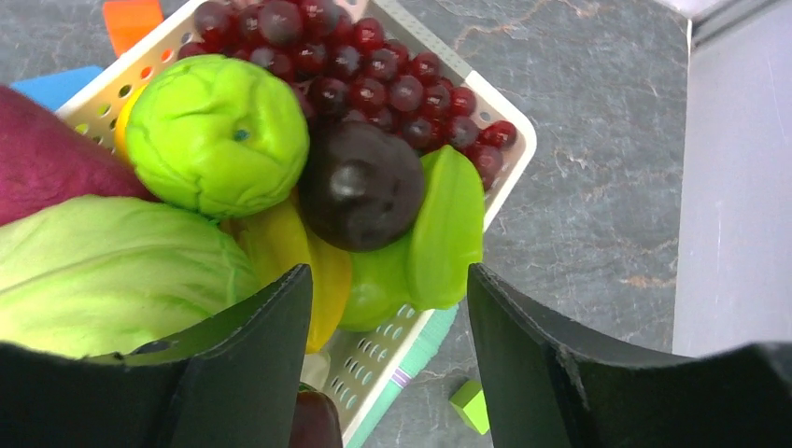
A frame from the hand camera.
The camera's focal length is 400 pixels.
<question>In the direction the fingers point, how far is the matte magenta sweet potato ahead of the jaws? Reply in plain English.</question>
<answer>Something like 3.3 cm.</answer>
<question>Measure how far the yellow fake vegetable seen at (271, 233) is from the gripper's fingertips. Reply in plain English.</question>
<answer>I'd put it at 6.4 cm.</answer>
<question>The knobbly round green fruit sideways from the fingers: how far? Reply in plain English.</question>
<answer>Just about 5.8 cm left.</answer>
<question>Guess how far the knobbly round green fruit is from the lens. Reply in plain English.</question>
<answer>It's roughly 13.6 cm from the lens.</answer>
